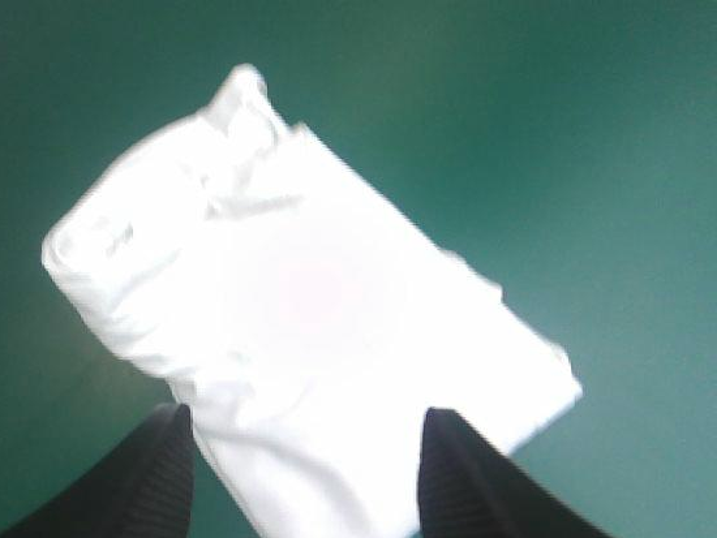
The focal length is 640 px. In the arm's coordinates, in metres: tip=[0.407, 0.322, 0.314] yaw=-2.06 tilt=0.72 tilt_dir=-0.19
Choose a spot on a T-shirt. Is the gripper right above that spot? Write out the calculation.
T-shirt: at (300, 326)
Going straight down, the gripper lands at: (403, 481)
Offset right in the picture ≈ -0.054 m
Offset up in the picture ≈ 0.081 m
Picture right, in the arm's axes = (cos(yaw), sin(yaw)) = (cos(-2.06), sin(-2.06)) = (-0.470, -0.883)
Picture up, in the arm's axes = (-sin(yaw), cos(yaw)) = (0.883, -0.470)
Move = offset right × picture right + offset up × picture up = -0.054 × (-0.470, -0.883) + 0.081 × (0.883, -0.470) = (0.097, 0.010) m
Goal = tip + move = (0.407, 0.322) + (0.097, 0.010) = (0.504, 0.332) m
Length of the move = √(0.097² + 0.010²) = 0.098 m
Lined up (within 0.02 m)? 0.098 ≥ 0.02, so no
